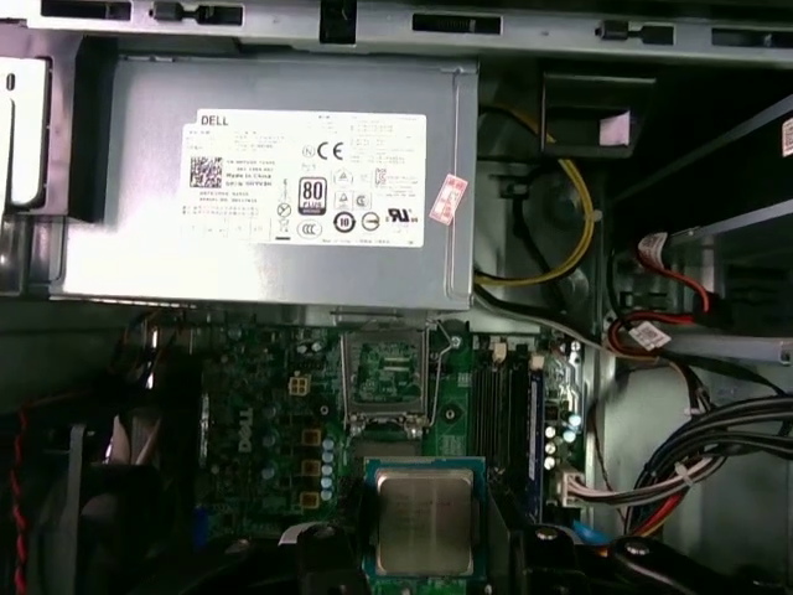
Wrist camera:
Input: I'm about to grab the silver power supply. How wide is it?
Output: 3 in
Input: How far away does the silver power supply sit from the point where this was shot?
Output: 6 in
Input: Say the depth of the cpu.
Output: 6 in
